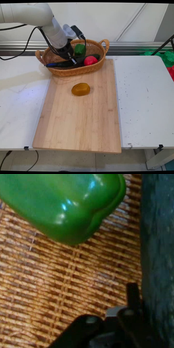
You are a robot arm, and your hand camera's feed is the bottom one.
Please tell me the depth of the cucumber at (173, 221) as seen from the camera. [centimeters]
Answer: 17.2 cm.
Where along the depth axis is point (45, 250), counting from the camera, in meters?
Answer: About 0.234 m.
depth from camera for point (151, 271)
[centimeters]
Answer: I'd estimate 17.5 cm.
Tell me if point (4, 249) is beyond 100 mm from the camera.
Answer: yes
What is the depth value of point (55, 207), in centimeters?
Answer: The depth is 17.6 cm.
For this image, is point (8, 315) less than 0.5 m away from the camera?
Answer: yes
